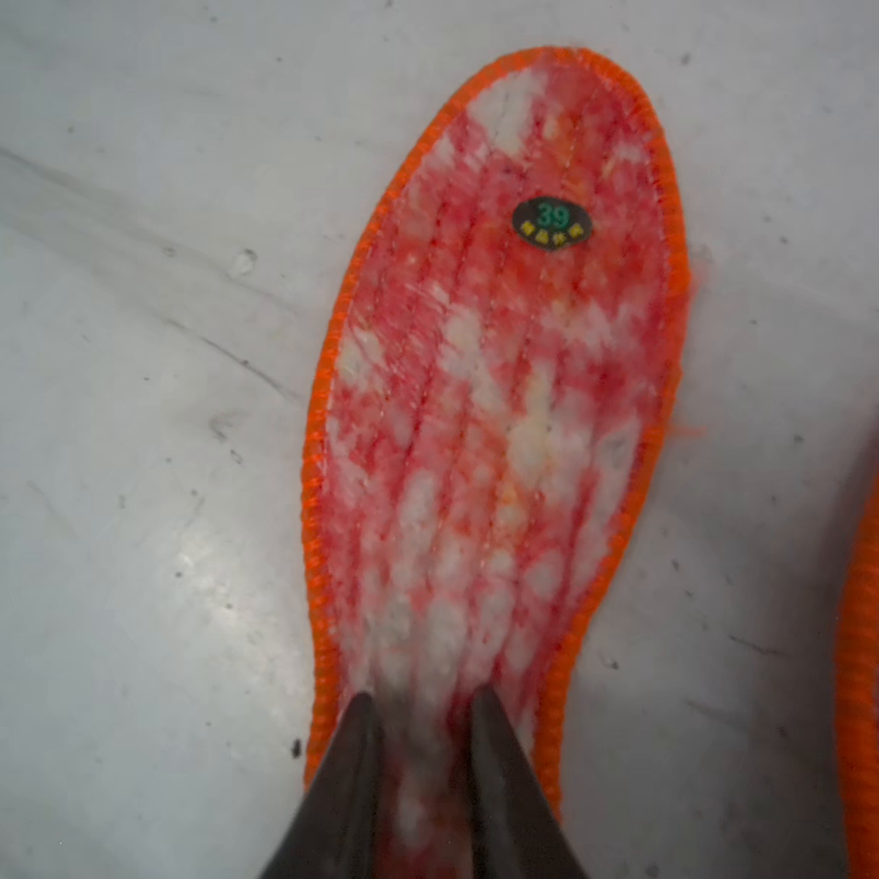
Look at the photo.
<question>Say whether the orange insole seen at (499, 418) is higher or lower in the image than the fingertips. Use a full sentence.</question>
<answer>In the image, the orange insole seen at (499, 418) appears higher than the fingertips.</answer>
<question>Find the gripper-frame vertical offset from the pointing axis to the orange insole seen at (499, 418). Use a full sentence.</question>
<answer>The TCP, moving up or down in the gripper's frame to center on the orange insole seen at (499, 418), needs to go 4.6 cm up.</answer>
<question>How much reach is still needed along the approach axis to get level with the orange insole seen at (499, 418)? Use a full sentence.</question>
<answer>Depth-wise, along the approach, the orange insole seen at (499, 418) lies in front of the fingers by 3.0 cm.</answer>
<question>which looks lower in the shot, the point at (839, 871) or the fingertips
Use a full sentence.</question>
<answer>In the shot, the point at (839, 871) appears lower than the fingertips.</answer>
